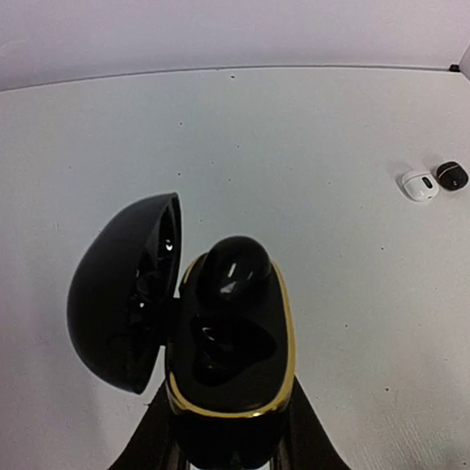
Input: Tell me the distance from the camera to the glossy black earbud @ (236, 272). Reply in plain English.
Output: From the viewpoint of this photo, the glossy black earbud @ (236, 272) is 8.3 centimetres away.
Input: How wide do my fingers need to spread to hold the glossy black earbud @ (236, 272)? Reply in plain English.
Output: The estimated width of the glossy black earbud @ (236, 272) is 1.5 centimetres.
